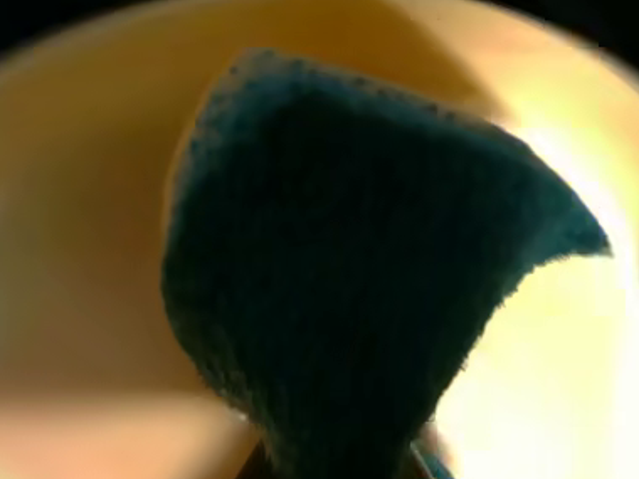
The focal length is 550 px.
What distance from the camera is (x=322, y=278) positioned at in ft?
0.23

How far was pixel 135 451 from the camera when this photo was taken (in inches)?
4.15

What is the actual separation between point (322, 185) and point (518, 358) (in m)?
0.07

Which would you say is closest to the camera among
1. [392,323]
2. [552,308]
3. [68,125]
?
[392,323]

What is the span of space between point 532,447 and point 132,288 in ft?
0.32

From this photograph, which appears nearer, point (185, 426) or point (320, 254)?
point (320, 254)

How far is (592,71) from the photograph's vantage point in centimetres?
10.5

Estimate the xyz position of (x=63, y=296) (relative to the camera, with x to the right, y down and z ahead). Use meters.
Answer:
(-0.045, 0.010, 0.096)

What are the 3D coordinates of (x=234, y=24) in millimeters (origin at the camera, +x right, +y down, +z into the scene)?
(-14, -35, 88)

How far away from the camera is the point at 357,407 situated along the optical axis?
6.9cm

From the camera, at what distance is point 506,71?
0.10m

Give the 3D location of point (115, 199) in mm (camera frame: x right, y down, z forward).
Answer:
(-34, -7, 92)

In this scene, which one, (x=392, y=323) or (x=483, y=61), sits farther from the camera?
(x=483, y=61)

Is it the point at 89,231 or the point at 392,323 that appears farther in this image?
the point at 89,231

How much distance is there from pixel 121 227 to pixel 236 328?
0.113 ft

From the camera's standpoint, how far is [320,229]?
6.9cm

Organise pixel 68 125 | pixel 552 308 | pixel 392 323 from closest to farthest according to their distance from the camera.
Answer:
pixel 392 323 → pixel 68 125 → pixel 552 308

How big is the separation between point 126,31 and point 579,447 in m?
0.13

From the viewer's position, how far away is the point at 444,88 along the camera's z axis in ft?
0.33

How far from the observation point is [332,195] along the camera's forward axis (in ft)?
0.23

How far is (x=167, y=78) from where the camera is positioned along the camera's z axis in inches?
3.48

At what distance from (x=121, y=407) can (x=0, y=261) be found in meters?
0.03
